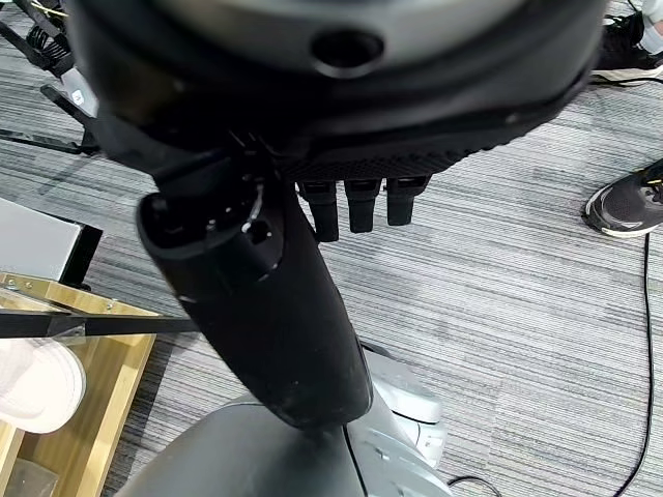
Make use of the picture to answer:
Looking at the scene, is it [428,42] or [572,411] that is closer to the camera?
[428,42]

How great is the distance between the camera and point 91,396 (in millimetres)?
556

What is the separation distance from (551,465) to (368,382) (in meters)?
0.614

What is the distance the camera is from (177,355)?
2.123 ft

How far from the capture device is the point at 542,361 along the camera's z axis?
0.553 meters

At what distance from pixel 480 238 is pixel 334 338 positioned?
60.5 cm

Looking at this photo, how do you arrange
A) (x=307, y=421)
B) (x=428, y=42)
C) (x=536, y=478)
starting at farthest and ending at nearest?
(x=536, y=478) > (x=307, y=421) > (x=428, y=42)

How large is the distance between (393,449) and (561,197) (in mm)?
674

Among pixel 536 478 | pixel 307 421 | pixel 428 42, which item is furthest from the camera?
pixel 536 478

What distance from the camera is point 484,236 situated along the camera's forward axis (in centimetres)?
61.5

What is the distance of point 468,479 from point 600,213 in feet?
1.742

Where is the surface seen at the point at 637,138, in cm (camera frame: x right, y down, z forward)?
(60.5, -23.2, 61.3)

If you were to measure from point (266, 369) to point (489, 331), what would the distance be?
0.592 meters

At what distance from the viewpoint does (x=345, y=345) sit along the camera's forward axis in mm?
93

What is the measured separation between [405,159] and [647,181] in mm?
754

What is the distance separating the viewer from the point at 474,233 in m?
0.619

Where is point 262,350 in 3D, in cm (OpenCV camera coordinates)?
(-1.6, 2.3, 7.7)

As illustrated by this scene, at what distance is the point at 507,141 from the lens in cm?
5.8

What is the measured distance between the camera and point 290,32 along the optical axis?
0.040m

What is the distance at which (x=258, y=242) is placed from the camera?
61mm

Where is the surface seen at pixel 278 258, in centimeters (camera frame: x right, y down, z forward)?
(-1.1, 0.0, 6.6)

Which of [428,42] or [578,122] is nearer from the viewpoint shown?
[428,42]
